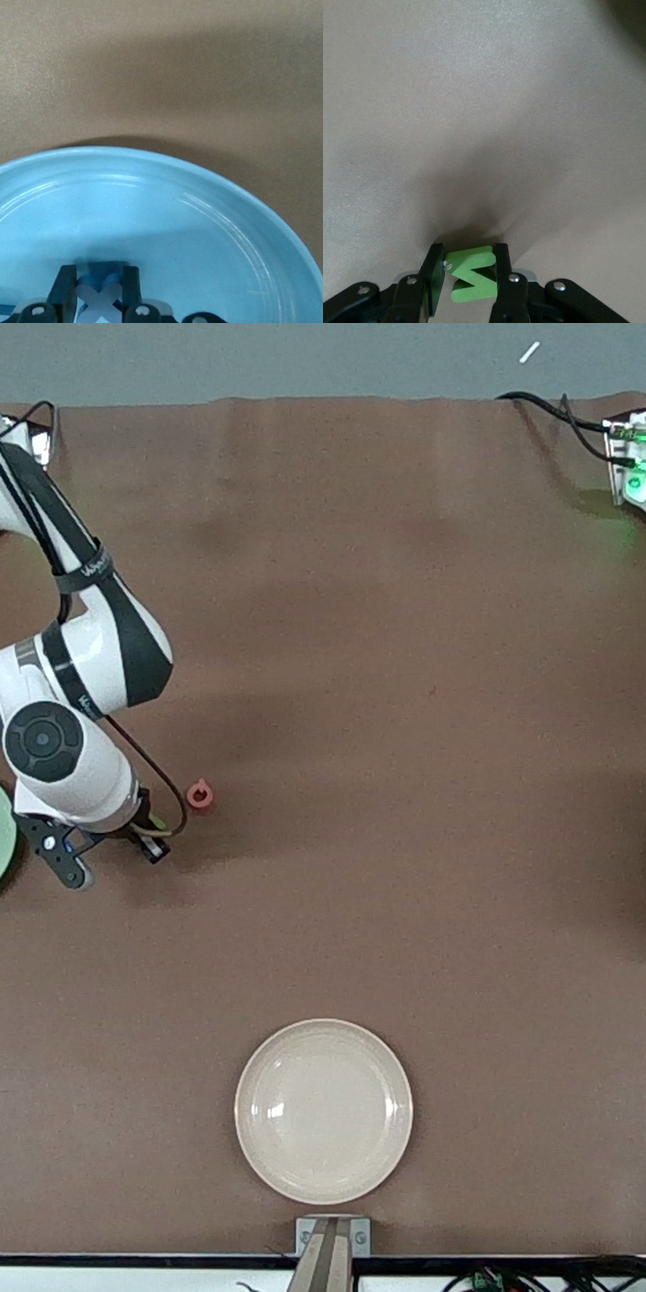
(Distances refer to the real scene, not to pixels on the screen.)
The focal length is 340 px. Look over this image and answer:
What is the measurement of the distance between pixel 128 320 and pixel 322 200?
0.339ft

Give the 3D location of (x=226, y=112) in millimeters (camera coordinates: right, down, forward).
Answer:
(27, -21, 149)

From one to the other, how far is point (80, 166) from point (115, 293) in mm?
59

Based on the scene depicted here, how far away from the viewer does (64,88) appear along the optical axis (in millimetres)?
143

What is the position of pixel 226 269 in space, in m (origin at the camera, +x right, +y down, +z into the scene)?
(0.031, 0.051, 0.163)

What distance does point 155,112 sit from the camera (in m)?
0.147

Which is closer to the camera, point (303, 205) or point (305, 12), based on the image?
point (305, 12)

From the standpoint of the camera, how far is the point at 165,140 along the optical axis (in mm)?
151

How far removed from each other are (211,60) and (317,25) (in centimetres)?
4.2

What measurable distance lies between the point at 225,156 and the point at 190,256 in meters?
0.050

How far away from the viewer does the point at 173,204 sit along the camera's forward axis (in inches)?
5.96

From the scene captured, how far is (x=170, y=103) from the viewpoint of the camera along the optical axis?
0.481ft

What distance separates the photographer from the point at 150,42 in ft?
0.460

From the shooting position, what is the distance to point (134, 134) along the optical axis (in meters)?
0.149

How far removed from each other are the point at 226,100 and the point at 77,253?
9.9cm

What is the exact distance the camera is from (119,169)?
14.0cm

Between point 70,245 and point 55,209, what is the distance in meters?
0.020

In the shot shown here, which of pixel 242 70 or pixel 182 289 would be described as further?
pixel 182 289

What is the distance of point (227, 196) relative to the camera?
0.450ft

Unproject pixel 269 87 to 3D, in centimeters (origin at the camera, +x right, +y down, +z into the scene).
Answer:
(4.5, -3.1, 14.7)
